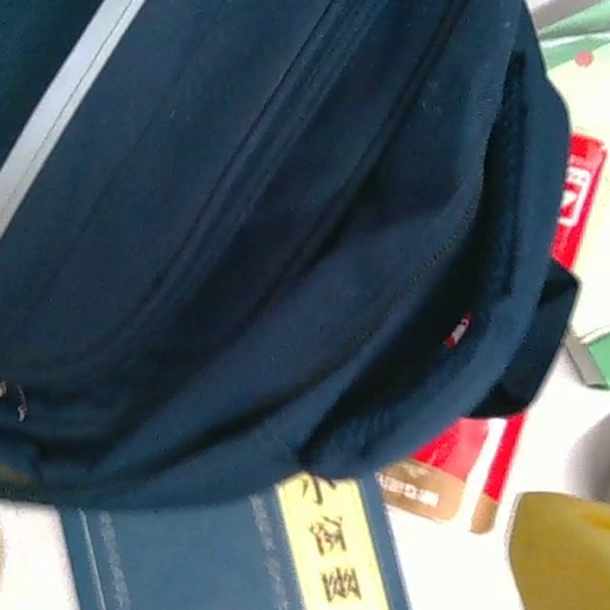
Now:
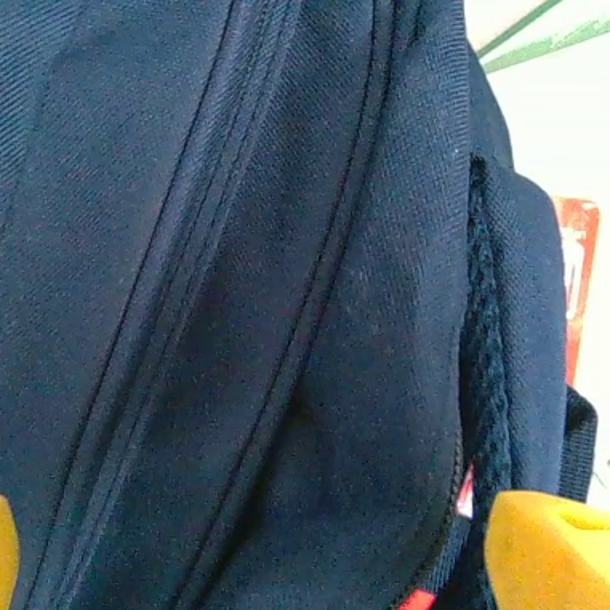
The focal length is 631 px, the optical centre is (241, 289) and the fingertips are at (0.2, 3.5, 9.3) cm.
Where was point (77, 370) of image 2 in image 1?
[238, 119]
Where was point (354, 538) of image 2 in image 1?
[402, 227]
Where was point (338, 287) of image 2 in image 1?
[419, 98]
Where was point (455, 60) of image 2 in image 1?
out of view
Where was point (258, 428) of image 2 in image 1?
[350, 181]
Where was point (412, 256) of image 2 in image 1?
[470, 71]
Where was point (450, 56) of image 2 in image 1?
out of view
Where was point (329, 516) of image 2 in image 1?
[386, 225]
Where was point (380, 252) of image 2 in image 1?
[450, 70]
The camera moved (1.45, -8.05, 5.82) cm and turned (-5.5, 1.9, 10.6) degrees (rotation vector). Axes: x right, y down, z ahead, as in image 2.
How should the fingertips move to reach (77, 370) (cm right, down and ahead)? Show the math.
Same point in image 1: (238, 119)
Lens distortion: small
Without the rotation = (238, 119) rotated by (5.5, -1.9, -10.6) degrees = (179, 58)
Disparity in y = 58 - 370 = -312 px
Pixels from centre = 58 - 289 = -231 px
Depth = (focal length · move down - pixels from centre · move ahead) / disparity = (631 · (-8.05) - (-231) · 5.82) / (-312) = (-5079.55 - (-1344.42)) / (-312) = -3735.13 / (-312) = 12.0 cm
Right of the camera = (x - centre x) · depth / focal length = (77 - 241) · 12.0 / 631 = -3.1 cm
Down from the camera = (y - centre y) · depth / focal length = (370 - 289) · 12.0 / 631 = 1.5 cm
Offset = (right, down, depth) - fingertips = (-3.1, 1.5, 12.0) - (0.2, 3.5, 9.3) = (-3.3, -2.0, 2.7) cm
Between the fingers? no
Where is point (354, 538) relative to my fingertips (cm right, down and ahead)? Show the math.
Same point in image 1: (402, 227)
Lens distortion: small
Without the rotation = (402, 227) rotated by (5.5, -1.9, -10.6) degrees = (363, 139)
Disparity in y = 139 - 538 = -399 px
Pixels from centre = 139 - 289 = -150 px
Depth = (focal length · move down - pixels from centre · move ahead) / disparity = (631 · (-8.05) - (-150) · 5.82) / (-399) = (-5079.55 - (-873)) / (-399) = -4206.55 / (-399) = 10.5 cm
Right of the camera = (x - centre x) · depth / focal length = (354 - 241) · 10.5 / 631 = 1.9 cm
Down from the camera = (y - centre y) · depth / focal length = (538 - 289) · 10.5 / 631 = 4.1 cm
Offset = (right, down, depth) - fingertips = (1.9, 4.1, 10.5) - (0.2, 3.5, 9.3) = (1.7, 0.6, 1.2) cm
Between the fingers? maybe
